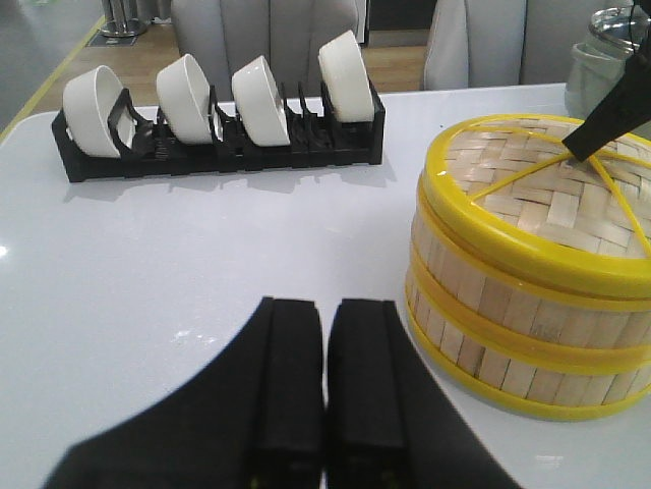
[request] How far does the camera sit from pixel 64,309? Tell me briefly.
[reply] Maybe 46.1 cm.
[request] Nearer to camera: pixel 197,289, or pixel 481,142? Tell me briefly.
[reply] That would be pixel 481,142.
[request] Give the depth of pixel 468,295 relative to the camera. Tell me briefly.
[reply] The depth is 35.2 cm.
